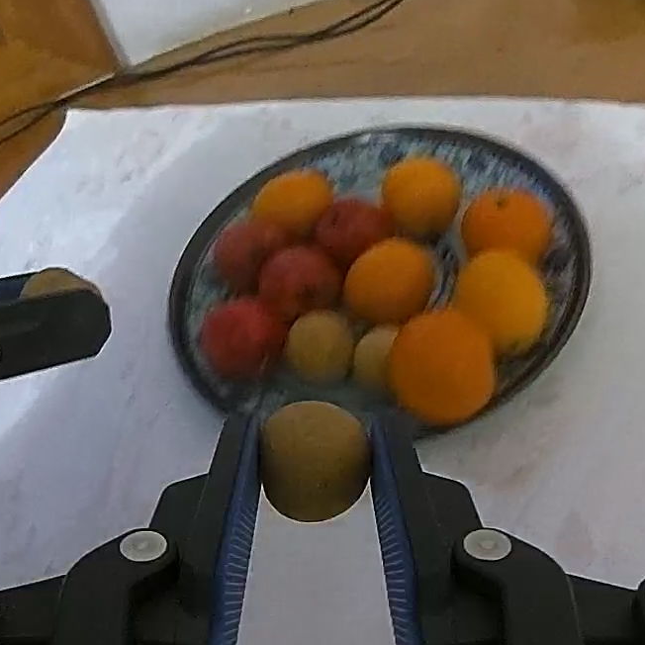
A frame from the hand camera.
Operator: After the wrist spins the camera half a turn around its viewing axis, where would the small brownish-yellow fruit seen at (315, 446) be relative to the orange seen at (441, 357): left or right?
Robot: right
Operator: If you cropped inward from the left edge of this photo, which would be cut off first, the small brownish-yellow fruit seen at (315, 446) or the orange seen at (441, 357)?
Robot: the small brownish-yellow fruit
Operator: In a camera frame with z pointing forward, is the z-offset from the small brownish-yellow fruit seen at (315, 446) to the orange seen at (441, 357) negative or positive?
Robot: positive
